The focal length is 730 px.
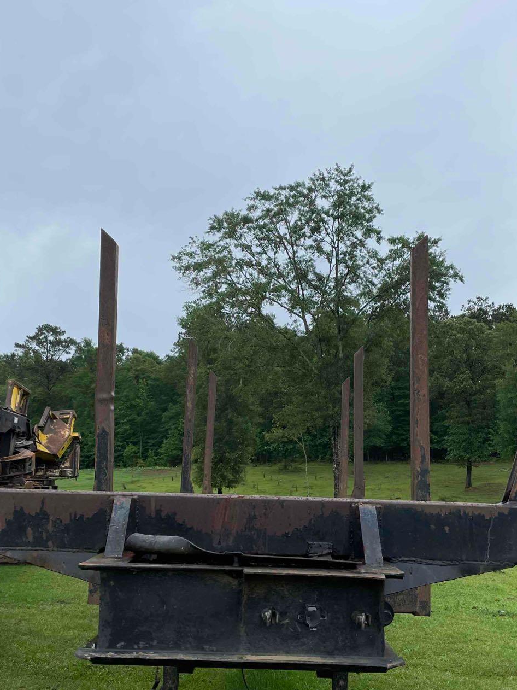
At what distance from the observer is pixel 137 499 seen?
2.77 meters

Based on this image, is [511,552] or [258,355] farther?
[258,355]

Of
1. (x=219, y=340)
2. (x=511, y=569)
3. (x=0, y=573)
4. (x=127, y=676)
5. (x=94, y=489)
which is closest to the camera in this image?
(x=94, y=489)

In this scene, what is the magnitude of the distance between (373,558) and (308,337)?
80.3 feet

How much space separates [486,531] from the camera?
2.63m

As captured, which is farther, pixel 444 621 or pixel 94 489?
pixel 444 621

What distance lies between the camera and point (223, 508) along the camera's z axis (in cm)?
277

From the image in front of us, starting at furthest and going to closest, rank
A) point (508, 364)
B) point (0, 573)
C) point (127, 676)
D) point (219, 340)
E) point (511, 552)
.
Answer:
point (508, 364), point (219, 340), point (0, 573), point (127, 676), point (511, 552)

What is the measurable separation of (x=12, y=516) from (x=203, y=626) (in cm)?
85

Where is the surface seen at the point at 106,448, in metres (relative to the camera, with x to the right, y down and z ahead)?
(-0.68, 0.46, 3.26)

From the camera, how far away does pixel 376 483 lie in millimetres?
32555

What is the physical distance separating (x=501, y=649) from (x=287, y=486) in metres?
19.2

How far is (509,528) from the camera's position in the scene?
2622 millimetres

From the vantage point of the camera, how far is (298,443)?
26794 mm

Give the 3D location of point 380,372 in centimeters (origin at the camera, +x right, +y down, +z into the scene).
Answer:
(446, 103, 2679)

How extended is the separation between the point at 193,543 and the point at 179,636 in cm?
42

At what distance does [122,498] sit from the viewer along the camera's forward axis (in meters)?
2.68

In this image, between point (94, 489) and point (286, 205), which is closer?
point (94, 489)

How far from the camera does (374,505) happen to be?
2.71 meters

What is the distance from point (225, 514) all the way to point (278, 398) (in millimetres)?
24197

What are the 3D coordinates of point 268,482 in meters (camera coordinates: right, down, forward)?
(0.38, 5.45, 28.77)

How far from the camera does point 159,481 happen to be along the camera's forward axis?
2309 cm

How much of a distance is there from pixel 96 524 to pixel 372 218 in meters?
27.1
